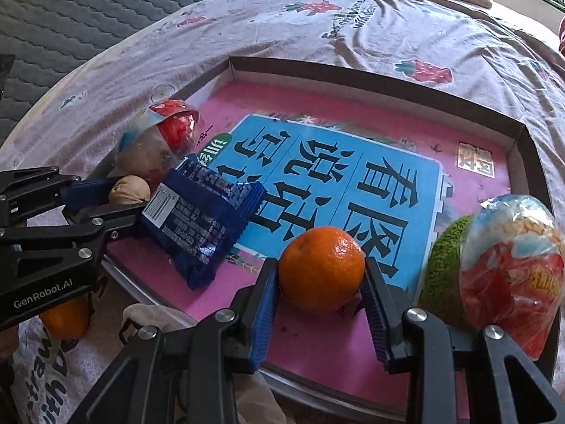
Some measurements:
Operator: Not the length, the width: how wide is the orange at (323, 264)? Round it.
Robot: 4 centimetres.
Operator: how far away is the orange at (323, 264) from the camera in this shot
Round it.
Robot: 10 centimetres.
